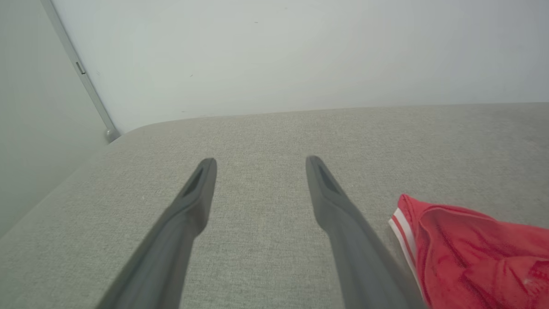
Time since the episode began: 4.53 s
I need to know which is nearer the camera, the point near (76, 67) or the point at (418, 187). The point at (418, 187) is nearer.
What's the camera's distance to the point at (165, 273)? I'd estimate 63 mm.
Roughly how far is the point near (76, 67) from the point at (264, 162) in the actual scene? Somewhere around 747 mm.
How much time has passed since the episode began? 4.53 s
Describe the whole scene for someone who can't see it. Two grey gripper fingers reach out over a flat, greyish-beige surface with a plain pale wall behind it. A crumpled red cloth with white stripes along one edge lies at the lower right. A grey strip runs down the pale area at the upper left, and the rest of the surface is bare.
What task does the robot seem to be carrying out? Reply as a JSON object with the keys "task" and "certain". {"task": "handling or folding a piece of fabric", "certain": false}
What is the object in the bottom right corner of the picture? A crumpled red cloth with white stripes
